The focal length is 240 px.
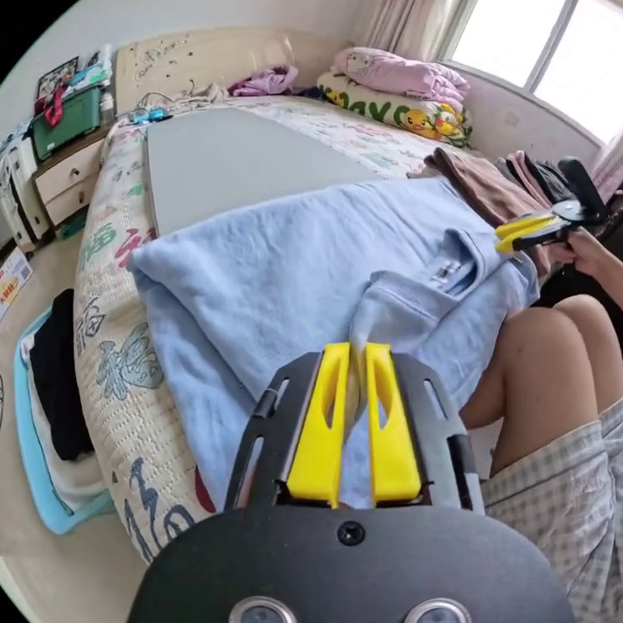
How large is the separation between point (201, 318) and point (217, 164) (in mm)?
443

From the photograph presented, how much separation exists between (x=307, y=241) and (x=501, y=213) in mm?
477

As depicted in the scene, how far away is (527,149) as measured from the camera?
0.970 m

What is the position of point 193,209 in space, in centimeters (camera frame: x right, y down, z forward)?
(-18.9, -16.1, 35.5)

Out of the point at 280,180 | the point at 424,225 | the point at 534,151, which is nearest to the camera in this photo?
the point at 424,225

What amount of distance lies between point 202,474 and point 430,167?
0.711m

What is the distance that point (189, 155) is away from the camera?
533 mm

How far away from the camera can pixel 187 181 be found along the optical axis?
1.398 ft

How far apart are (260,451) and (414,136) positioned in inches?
55.34

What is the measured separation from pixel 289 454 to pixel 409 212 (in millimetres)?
360

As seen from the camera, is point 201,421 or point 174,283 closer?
point 201,421

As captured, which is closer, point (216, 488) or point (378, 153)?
point (216, 488)

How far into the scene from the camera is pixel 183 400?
169 mm

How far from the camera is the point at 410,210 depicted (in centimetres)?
33.6

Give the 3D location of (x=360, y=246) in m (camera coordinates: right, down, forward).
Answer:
(0.054, -0.074, 0.269)

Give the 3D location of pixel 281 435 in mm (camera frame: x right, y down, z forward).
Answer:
(-11, 39, 73)

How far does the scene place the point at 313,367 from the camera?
10.2 cm

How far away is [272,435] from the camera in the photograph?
0.242 ft

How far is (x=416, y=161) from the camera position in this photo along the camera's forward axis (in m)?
0.659

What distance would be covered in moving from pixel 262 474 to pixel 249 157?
611 millimetres

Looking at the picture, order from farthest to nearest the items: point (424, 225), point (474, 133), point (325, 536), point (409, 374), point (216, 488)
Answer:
point (474, 133), point (424, 225), point (216, 488), point (409, 374), point (325, 536)

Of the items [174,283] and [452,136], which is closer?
[174,283]

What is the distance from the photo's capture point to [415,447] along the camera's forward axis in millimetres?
62
